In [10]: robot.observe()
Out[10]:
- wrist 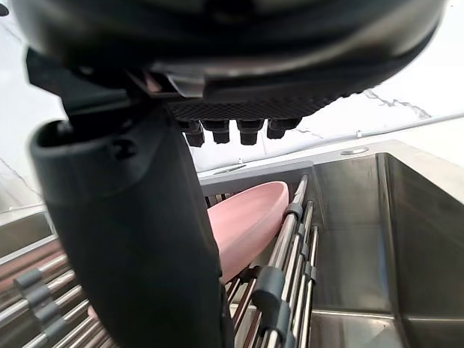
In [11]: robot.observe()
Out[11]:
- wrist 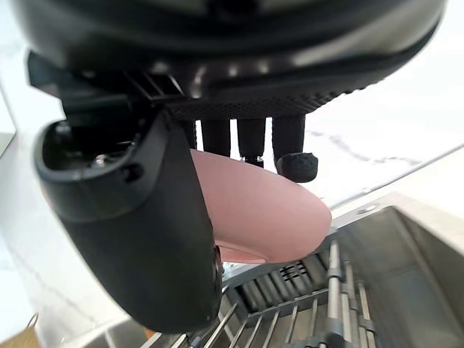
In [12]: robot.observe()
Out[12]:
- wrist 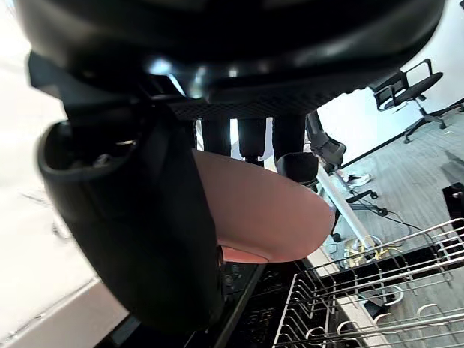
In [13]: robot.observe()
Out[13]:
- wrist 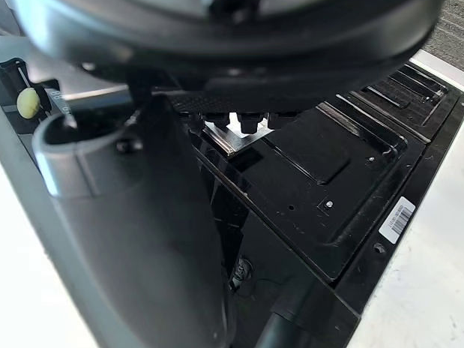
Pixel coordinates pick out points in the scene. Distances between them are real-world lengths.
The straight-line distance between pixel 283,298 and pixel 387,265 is 0.076 meters.
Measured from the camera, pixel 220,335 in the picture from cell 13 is 0.068 meters away.
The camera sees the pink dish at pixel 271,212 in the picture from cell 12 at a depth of 0.096 meters.
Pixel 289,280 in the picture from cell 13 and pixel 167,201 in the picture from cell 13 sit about 0.107 meters from each other.
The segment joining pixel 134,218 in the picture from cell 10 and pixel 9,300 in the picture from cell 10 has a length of 0.200 meters.
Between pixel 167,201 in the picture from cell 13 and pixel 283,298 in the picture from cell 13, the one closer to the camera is pixel 167,201 in the picture from cell 13.
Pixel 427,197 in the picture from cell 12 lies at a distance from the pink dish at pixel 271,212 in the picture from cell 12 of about 1.782 meters.
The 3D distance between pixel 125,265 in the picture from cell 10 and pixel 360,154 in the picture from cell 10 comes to 0.238 meters.
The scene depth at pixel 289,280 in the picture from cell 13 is 0.132 meters.
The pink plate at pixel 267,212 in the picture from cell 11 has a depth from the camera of 0.094 meters.
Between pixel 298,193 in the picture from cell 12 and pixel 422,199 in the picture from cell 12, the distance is 1.763 meters.
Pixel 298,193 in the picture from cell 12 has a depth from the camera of 0.099 meters.
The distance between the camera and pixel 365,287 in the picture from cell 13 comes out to 0.136 meters.
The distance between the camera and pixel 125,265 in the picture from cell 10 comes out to 0.054 meters.
